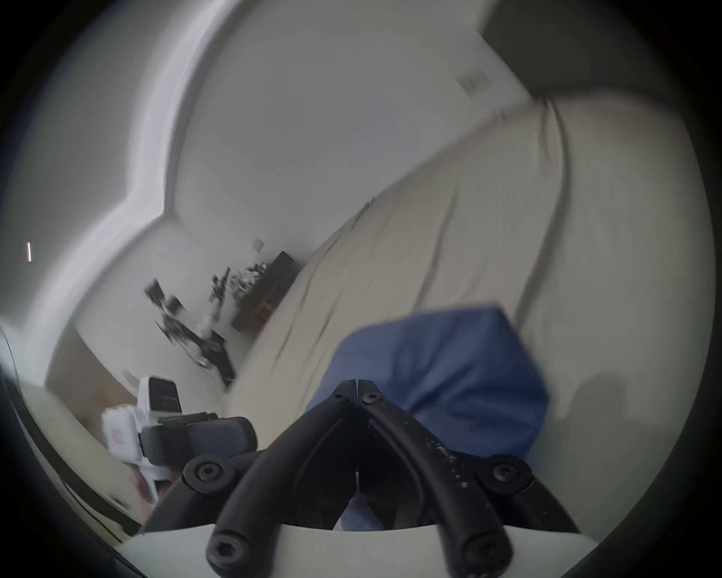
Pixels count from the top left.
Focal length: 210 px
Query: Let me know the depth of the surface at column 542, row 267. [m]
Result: 0.156 m
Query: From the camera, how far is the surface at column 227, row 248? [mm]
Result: 2157 mm
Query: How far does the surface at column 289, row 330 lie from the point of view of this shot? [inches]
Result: 33.9 in
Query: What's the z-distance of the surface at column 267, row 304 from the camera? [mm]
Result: 1646 mm
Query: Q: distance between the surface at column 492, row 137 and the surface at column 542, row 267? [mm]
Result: 595 mm
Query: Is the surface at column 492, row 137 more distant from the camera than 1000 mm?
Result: no
